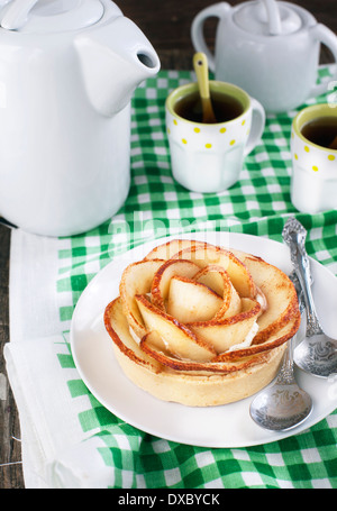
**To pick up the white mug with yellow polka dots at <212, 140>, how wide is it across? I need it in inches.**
Somewhere near 2.7in.

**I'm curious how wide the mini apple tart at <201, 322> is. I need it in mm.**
That'd be about 111mm.

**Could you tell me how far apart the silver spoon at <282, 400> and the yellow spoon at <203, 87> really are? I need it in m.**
~0.278m

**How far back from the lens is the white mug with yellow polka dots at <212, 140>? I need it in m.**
Roughly 0.697m.

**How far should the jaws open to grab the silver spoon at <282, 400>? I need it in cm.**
It's about 3.2cm across.

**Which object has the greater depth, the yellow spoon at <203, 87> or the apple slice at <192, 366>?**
Looks like the yellow spoon.

